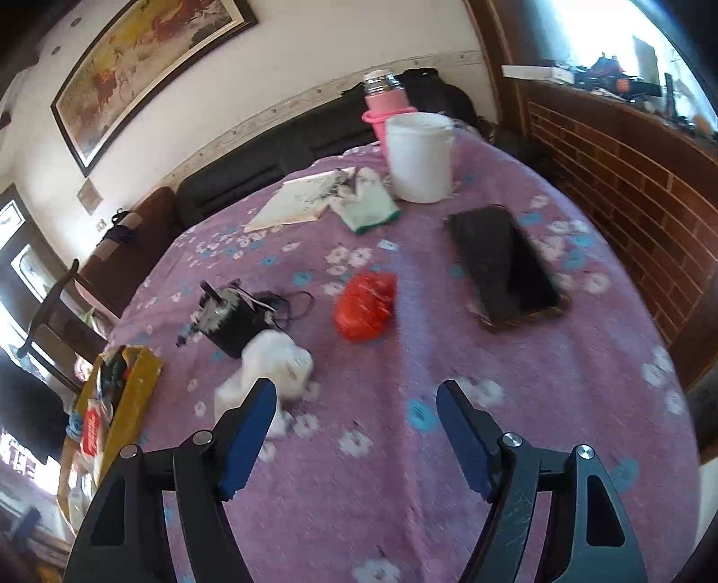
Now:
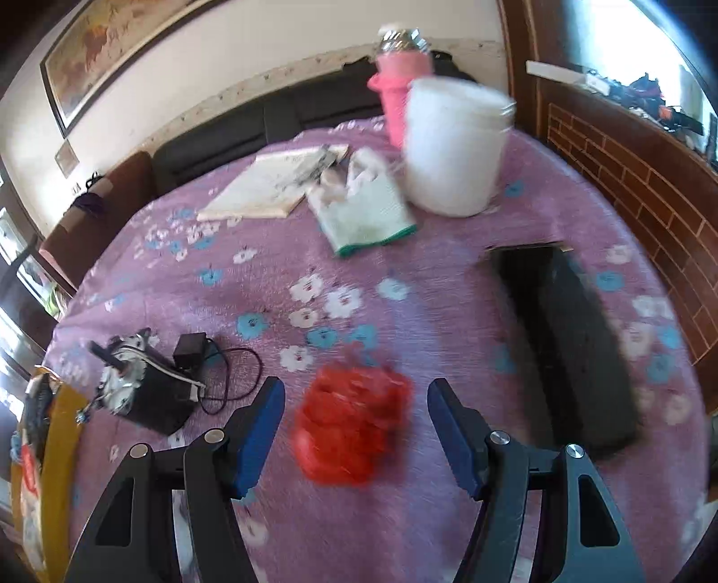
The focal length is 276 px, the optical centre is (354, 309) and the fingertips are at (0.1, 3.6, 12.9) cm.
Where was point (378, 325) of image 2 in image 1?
[381, 263]
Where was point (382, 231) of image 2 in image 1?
[380, 216]
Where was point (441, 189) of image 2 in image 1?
[414, 187]
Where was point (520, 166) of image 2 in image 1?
[473, 162]
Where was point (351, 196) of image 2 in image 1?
[360, 200]
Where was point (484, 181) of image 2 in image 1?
[443, 178]
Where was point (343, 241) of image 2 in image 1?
[358, 225]
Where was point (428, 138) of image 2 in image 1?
[400, 156]
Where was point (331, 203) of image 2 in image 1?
[347, 205]
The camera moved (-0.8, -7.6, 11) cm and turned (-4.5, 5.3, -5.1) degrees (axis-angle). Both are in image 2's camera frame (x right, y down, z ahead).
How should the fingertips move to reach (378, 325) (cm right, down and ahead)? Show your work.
Match in image 1: (381, 263)
Lens distortion: small
Without the rotation = (381, 263) rotated by (4.5, -5.3, 5.1) degrees = (361, 242)
Parallax in y = 242 − 325 = -83 px
Pixels from centre = 242 − 309 = -67 px
Depth = (focal length × move down − pixels from centre × move ahead) ÷ parallax = (276 × (-7.6) − (-67) × 11) ÷ (-83) = (-2097.6 − (-737)) ÷ (-83) = -1360.6 ÷ (-83) = 16.4 cm
Right of the camera = (x − centre x) × depth ÷ focal length = (378 − 354) × 16.4 ÷ 276 = 1.4 cm
Down from the camera = (y − centre y) × depth ÷ focal length = (325 − 309) × 16.4 ÷ 276 = 1.0 cm
Offset = (right, down, depth) − fingertips = (1.4, 1.0, 16.4) − (0.1, 3.6, 12.9) = (1.3, -2.6, 3.5) cm
Between the fingers? no
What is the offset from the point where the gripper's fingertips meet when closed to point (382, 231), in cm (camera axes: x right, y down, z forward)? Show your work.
Match in image 1: (380, 216)
Lens distortion: too large to triangulate
Estimated depth ≈ 19.7 cm
Right of the camera ≈ 2.0 cm
Down from the camera ≈ -5.8 cm
Offset = (right, down, depth) − fingertips = (2.0, -5.8, 19.7) − (0.1, 3.6, 12.9) = (1.9, -9.4, 6.8) cm
Between the fingers? no
